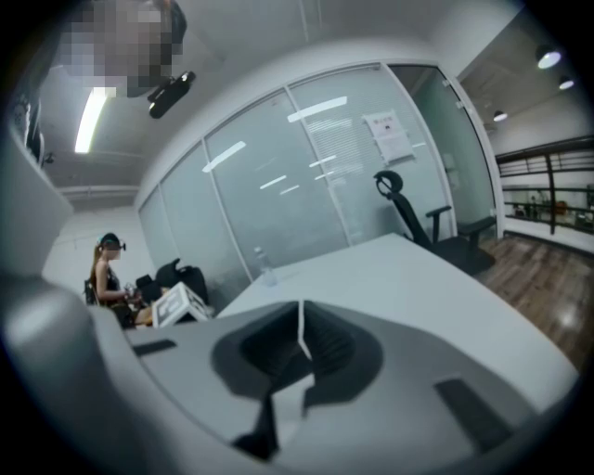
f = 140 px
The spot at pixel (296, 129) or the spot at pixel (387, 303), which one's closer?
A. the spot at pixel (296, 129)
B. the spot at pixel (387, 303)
B
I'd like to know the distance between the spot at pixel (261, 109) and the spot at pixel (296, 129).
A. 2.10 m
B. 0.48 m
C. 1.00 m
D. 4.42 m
B
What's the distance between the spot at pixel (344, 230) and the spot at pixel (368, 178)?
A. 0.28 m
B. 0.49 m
B
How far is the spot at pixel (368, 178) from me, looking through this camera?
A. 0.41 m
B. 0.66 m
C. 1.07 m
C
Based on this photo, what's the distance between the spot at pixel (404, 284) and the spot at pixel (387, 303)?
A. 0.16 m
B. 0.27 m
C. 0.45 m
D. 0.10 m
D
